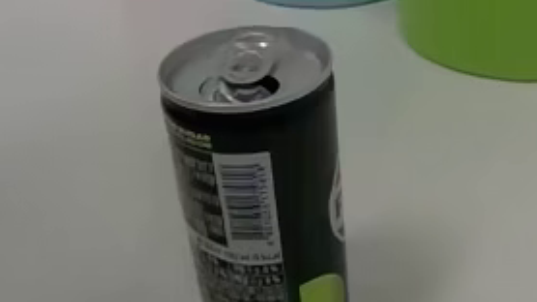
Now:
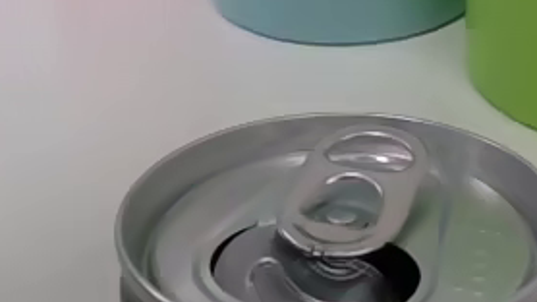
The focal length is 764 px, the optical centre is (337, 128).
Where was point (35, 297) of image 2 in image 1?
[93, 144]
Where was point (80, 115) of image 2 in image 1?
[128, 48]
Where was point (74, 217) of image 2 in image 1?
[119, 105]
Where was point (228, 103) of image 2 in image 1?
hidden
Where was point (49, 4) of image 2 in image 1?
out of view
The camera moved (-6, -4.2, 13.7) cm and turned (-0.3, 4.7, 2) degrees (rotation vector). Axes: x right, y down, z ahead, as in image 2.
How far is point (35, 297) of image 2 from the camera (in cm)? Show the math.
Match in image 1: (93, 144)
Lens distortion: small
Without the rotation = (93, 144) rotated by (0.3, -4.7, -2) degrees = (23, 150)
Disparity in y = 150 − 297 = -147 px
Pixels from centre = 150 − 128 = 22 px
Depth = (focal length × move down − pixels from centre × move ahead) / disparity = (764 × (-4.2) − 22 × 13.7) / (-147) = (-3208.8 − 301.4) / (-147) = -3510.2 / (-147) = 23.9 cm
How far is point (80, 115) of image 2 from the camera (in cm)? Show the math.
Match in image 1: (128, 48)
Lens distortion: small
Without the rotation = (128, 48) rotated by (0.3, -4.7, -2) degrees = (56, 50)
Disparity in y = 50 − 115 = -65 px
Pixels from centre = 50 − 128 = -78 px
Depth = (focal length × move down − pixels from centre × move ahead) / disparity = (764 × (-4.2) − (-78) × 13.7) / (-65) = (-3208.8 − (-1068.6)) / (-65) = -2140.2 / (-65) = 32.9 cm
